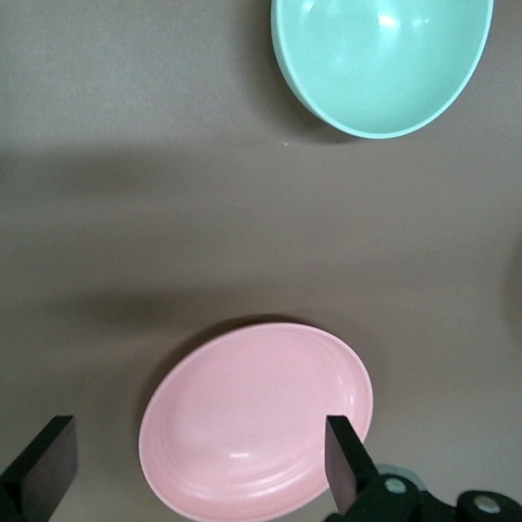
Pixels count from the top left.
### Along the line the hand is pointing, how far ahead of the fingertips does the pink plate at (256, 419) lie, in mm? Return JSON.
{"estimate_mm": 191}

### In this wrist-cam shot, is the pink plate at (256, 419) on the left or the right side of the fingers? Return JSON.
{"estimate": "right"}

